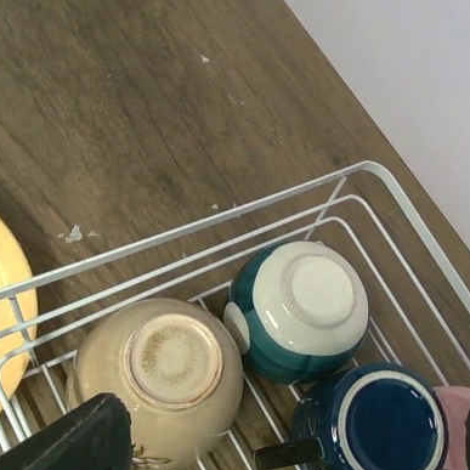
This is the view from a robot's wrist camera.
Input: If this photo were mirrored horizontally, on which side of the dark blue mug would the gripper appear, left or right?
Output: right
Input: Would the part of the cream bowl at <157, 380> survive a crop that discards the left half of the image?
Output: no
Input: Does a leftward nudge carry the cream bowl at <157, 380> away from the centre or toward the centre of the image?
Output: away from the centre
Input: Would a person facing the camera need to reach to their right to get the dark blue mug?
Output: no
